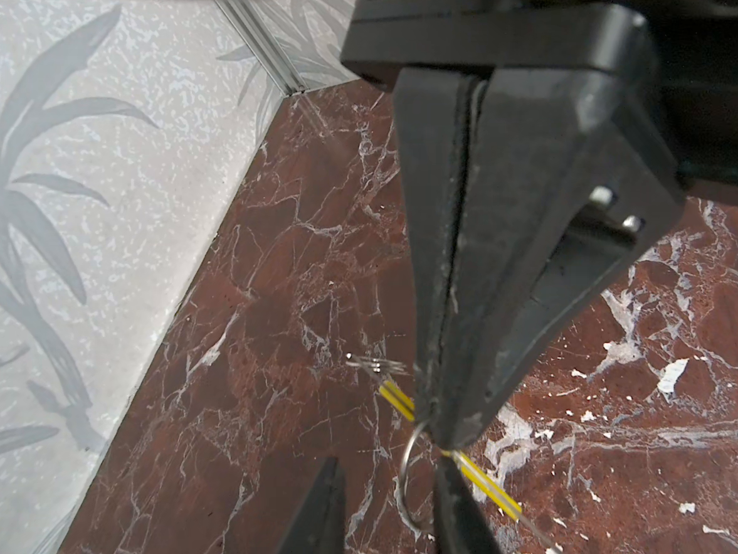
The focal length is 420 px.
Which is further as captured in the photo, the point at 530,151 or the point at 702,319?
the point at 702,319

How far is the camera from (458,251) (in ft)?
0.278

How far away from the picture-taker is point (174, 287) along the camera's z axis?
0.621 metres

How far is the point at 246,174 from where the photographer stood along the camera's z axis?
676 mm

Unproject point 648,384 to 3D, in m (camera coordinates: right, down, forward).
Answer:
(0.193, 0.068, 0.288)

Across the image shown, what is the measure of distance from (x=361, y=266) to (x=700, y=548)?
0.334 m

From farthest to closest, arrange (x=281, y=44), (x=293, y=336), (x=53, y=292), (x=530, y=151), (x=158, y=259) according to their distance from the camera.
(x=281, y=44) > (x=158, y=259) > (x=53, y=292) > (x=293, y=336) > (x=530, y=151)

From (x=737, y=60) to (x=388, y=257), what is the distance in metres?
0.393

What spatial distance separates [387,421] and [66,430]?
40.1 centimetres

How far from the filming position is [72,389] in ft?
1.729

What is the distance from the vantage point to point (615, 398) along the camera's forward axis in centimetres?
29.5

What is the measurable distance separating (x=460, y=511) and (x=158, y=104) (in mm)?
665

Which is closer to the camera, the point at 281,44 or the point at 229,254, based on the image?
the point at 229,254

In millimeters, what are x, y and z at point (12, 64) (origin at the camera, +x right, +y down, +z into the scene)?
(-388, -218, 463)

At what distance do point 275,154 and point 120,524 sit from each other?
0.470m

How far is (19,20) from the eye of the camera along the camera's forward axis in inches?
18.27

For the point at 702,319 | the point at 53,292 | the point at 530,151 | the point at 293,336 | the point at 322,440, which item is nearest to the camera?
the point at 530,151

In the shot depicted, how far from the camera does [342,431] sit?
15.21 inches

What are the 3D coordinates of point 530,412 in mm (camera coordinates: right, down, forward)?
(121, 93, 317)

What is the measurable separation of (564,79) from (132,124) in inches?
25.13

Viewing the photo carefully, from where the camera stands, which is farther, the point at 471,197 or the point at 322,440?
the point at 322,440

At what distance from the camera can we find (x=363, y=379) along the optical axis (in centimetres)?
39.9

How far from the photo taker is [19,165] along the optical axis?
0.474m
